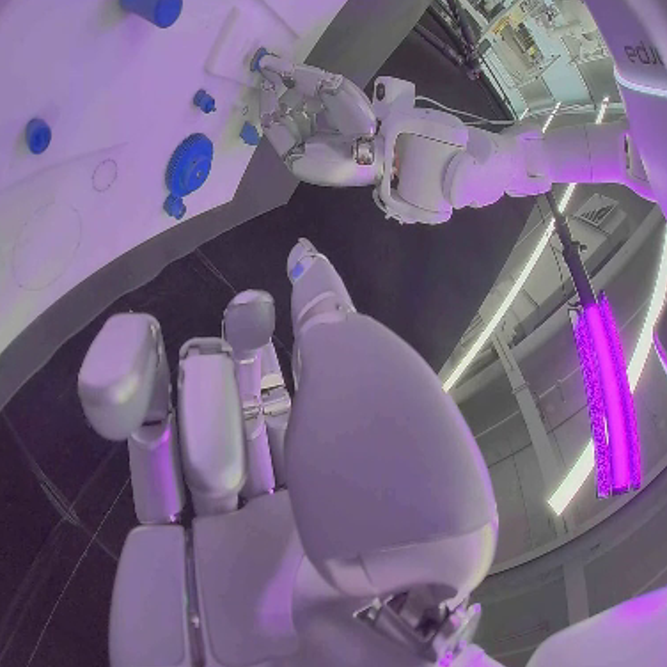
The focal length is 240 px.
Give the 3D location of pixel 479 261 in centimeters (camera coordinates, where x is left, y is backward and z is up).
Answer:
(-83.8, -121.2, 33.2)

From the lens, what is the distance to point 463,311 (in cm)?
125.1

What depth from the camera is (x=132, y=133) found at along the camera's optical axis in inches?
4.60

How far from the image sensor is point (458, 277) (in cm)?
121.2

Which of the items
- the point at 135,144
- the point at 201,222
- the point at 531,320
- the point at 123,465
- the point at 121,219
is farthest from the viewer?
the point at 531,320

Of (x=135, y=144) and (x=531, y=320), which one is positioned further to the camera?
(x=531, y=320)

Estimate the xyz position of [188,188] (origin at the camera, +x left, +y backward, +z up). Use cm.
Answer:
(15.3, -21.2, 12.7)

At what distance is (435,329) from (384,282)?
36.3 centimetres

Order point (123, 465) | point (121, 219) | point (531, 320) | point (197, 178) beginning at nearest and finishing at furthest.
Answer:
1. point (121, 219)
2. point (197, 178)
3. point (123, 465)
4. point (531, 320)

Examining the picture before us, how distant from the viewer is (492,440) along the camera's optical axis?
243.9cm

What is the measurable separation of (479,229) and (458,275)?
0.853 ft

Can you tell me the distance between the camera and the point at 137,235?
0.646 feet

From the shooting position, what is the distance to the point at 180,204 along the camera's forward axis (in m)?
0.22

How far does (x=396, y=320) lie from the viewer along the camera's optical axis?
1214 mm

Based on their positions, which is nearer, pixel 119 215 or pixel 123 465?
pixel 119 215

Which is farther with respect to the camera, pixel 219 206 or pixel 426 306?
pixel 426 306

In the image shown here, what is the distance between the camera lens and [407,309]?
47.65 inches

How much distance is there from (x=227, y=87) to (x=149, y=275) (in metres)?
0.23

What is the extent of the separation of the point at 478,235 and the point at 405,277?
1.648ft

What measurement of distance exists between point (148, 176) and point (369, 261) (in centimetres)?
105.1

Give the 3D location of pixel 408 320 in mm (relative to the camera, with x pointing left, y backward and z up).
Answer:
(-394, -1221, 57)

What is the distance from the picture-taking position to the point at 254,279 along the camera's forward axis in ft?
3.44

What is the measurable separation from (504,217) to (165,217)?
1618 millimetres
